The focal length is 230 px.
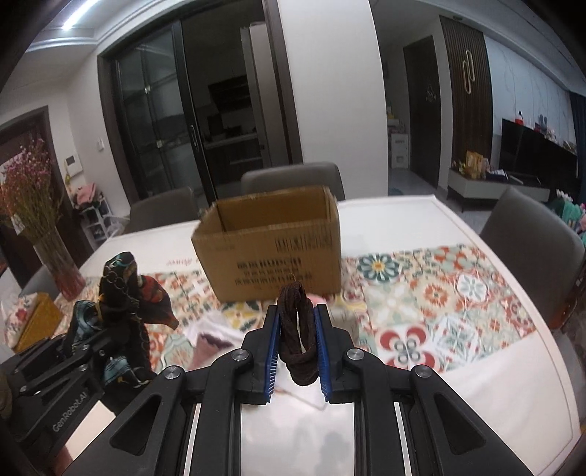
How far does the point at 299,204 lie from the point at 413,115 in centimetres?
345.7

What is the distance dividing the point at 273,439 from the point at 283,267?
0.25m

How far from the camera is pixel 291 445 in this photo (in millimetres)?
199

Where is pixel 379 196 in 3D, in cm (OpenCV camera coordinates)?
(60.9, -40.8, 154.0)

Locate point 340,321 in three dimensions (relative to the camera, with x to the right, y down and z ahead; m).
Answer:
(0.055, 0.087, 0.271)

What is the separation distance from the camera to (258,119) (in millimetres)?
1487

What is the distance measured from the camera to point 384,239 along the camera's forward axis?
1.684 feet

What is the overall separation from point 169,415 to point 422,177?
11.726 feet

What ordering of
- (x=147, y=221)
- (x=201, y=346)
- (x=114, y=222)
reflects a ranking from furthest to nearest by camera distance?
(x=114, y=222) → (x=147, y=221) → (x=201, y=346)

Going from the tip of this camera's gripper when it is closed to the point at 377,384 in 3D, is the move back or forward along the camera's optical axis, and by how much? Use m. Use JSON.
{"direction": "back", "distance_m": 0.072}

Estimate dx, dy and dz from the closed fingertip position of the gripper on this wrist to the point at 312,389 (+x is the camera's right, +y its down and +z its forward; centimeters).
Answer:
(2.0, 14.5, 12.9)

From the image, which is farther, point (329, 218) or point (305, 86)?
point (305, 86)

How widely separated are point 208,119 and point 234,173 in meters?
1.11

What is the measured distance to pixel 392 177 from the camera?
9.718 ft

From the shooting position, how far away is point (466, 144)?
5.950 ft

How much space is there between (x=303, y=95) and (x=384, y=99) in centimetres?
51.9

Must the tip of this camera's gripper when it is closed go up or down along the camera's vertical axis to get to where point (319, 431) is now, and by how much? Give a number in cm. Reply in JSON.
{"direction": "down", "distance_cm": 18.2}

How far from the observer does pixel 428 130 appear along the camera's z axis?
2354 mm

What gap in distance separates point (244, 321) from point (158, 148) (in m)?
1.76

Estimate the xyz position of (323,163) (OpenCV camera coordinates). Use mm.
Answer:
(96, -315, 759)

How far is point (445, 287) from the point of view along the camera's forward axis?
0.36 metres

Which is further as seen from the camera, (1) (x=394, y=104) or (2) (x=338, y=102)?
(1) (x=394, y=104)

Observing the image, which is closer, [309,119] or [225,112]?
[309,119]

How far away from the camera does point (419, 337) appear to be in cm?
29.4

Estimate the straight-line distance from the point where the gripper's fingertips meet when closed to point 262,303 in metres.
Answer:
0.29

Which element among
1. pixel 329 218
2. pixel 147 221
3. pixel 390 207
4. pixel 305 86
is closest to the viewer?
pixel 329 218

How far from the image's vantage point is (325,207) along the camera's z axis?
44.7 centimetres
